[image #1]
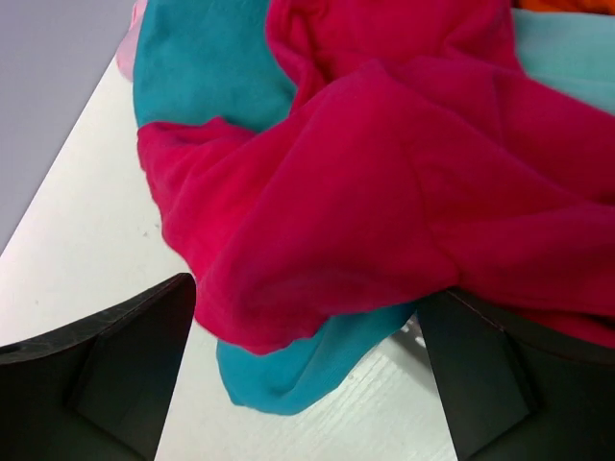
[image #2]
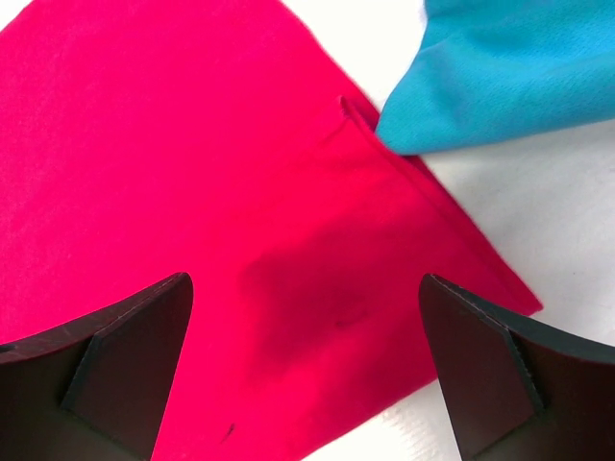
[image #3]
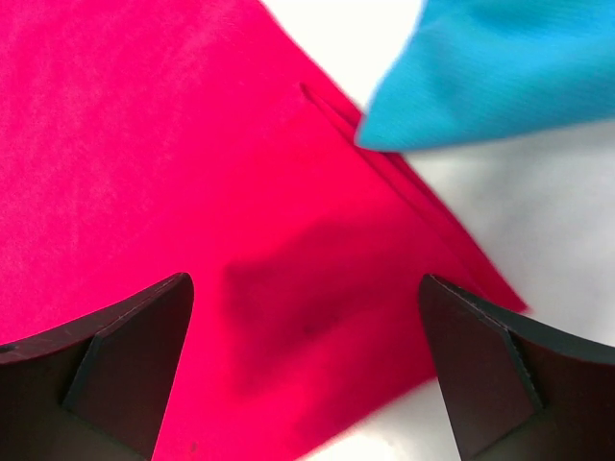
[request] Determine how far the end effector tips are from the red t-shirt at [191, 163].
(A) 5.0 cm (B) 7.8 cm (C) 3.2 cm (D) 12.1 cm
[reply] (B)
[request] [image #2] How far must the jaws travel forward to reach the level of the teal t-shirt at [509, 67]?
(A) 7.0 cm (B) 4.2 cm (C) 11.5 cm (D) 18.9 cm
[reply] (B)
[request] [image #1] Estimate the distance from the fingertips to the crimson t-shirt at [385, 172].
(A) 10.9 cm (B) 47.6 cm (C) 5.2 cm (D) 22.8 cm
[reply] (C)
